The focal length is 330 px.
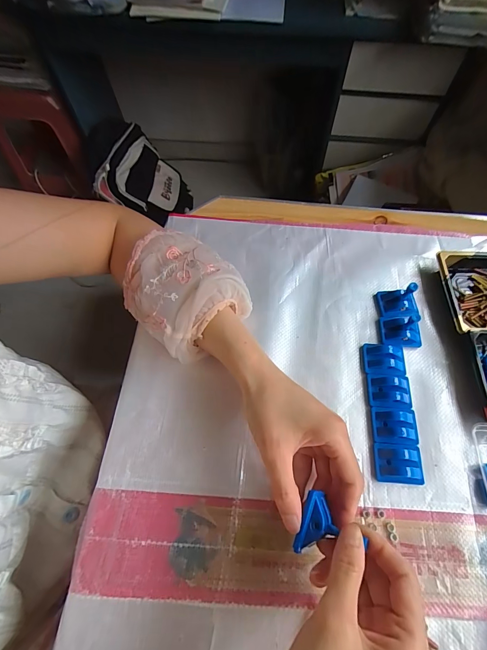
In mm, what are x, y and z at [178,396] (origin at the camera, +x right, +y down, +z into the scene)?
(-65, 71, 339)

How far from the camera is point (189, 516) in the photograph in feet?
0.971

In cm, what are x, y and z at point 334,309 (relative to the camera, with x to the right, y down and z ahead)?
(10.9, -1.9, 38.4)

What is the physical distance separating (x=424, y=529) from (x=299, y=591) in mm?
121

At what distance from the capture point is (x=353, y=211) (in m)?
0.447

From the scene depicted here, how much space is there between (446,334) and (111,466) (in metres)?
0.375

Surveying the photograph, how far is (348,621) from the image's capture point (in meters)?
0.192

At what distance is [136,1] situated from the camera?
0.784 m

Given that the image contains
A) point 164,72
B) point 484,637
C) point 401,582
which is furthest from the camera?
point 164,72

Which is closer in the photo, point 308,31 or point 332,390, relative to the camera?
point 332,390

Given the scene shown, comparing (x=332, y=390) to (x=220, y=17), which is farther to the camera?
(x=220, y=17)

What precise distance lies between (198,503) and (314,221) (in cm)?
36.1

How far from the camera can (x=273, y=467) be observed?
254 millimetres

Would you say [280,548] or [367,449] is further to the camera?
[367,449]

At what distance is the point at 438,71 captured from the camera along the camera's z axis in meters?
0.840

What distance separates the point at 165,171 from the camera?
142.5 centimetres

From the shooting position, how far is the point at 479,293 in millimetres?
389

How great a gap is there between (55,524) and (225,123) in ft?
4.801

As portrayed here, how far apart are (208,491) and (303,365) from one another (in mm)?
155

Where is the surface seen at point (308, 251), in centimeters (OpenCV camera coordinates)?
(8.6, -9.7, 42.0)

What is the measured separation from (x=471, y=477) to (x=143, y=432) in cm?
31.9

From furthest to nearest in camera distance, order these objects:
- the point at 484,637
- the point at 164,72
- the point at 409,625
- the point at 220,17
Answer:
the point at 164,72
the point at 220,17
the point at 484,637
the point at 409,625

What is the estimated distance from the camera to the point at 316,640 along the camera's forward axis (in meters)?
0.188
